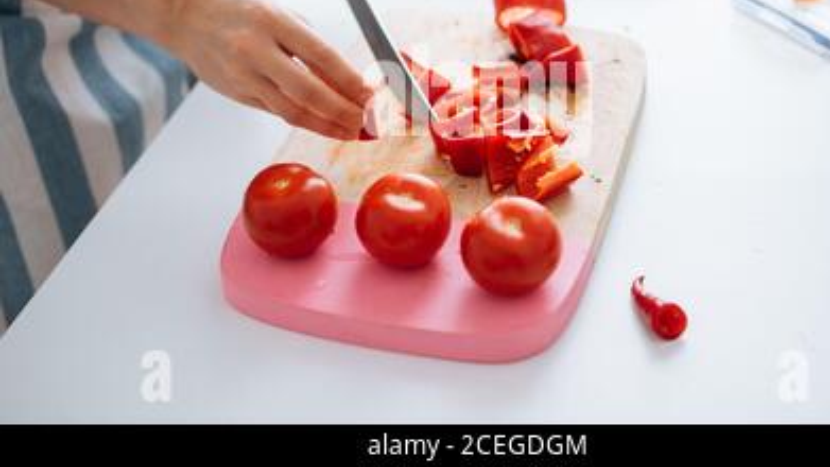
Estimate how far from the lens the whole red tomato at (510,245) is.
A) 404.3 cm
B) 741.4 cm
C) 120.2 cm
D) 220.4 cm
C
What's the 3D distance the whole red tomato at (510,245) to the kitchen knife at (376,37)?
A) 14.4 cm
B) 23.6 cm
B
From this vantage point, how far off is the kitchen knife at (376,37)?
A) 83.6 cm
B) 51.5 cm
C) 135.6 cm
C
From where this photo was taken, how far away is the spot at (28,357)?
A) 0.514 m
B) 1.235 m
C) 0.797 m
B
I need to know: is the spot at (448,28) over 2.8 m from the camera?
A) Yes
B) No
B
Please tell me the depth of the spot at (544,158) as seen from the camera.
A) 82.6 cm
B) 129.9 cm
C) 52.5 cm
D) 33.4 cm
B
